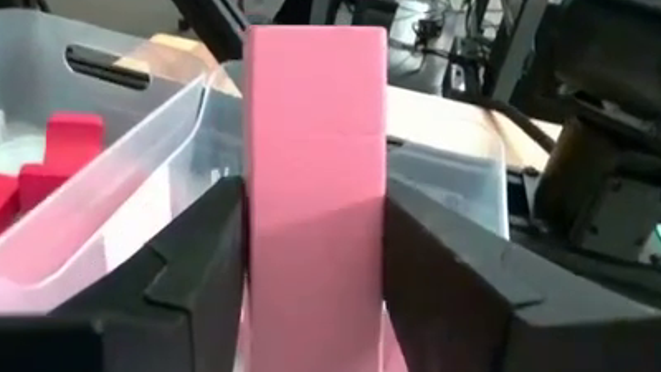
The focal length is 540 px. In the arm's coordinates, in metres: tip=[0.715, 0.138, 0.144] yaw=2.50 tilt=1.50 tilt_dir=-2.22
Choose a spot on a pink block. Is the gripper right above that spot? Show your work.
Pink block: at (318, 159)
Going straight down, the gripper lands at: (310, 204)
Error right in the image ≈ -0.001 m
Error up in the image ≈ -0.010 m, ignoring height (the point only appears above the landing spot because of the viewpoint)
Image right, in the arm's axes = (cos(yaw), sin(yaw)) = (cos(2.50), sin(2.50)) = (-0.801, 0.598)
Image up, in the arm's axes = (-sin(yaw), cos(yaw)) = (-0.598, -0.801)
Move = error right × image right + error up × image up = -0.001 × (-0.801, 0.598) + (-0.010) × (-0.598, -0.801) = (0.007, 0.007) m
Goal = tip + move = (0.715, 0.138) + (0.007, 0.007) = (0.722, 0.145) m
Distance to move = √(0.007² + 0.007²) = 0.010 m
Lined up (within 0.02 m)? 0.010 < 0.02, so yes
